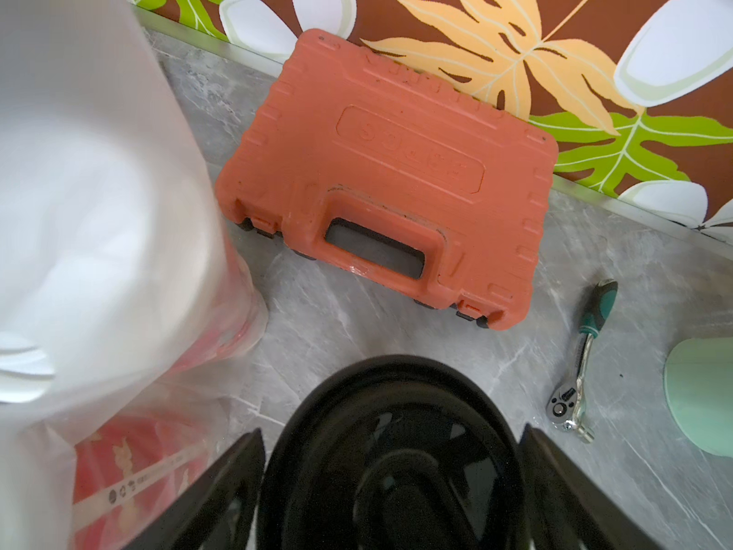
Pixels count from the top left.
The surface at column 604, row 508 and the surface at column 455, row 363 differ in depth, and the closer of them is the surface at column 604, row 508.
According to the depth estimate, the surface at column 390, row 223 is 9.9 inches from the camera.
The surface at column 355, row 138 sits 10.4 inches from the camera.
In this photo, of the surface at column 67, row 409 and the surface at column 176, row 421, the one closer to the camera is the surface at column 67, row 409.
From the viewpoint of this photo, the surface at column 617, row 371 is 11.6 inches away.
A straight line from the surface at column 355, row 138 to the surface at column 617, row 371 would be 13.0 inches long.
